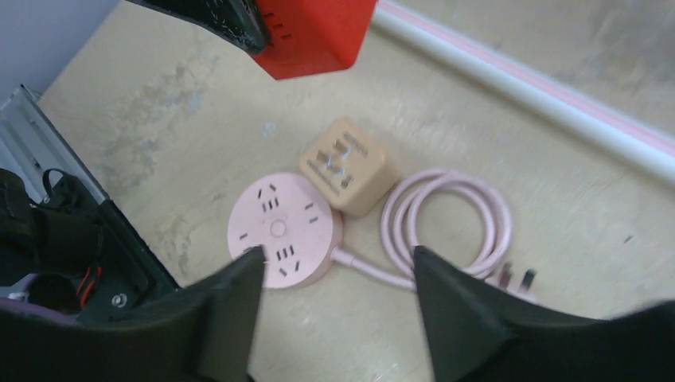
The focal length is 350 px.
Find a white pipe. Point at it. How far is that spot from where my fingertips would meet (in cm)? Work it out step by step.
Where the fingertips would meet: at (339, 257), depth ≈ 14.8 cm
White pipe: at (589, 118), depth ≈ 25.3 cm
Ahead = object depth − fingertip depth = 25.3 − 14.8 = 10.5 cm
Right of the fingertips ≈ 18.4 cm
Down from the fingertips ≈ -8.3 cm
Straight-line distance = √(ahead² + right² + down²) = √(10.5² + 18.4² + (-8.3)²) = 22.8 cm
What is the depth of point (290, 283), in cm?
28.2
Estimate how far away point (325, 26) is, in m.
0.144
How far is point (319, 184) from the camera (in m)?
0.264
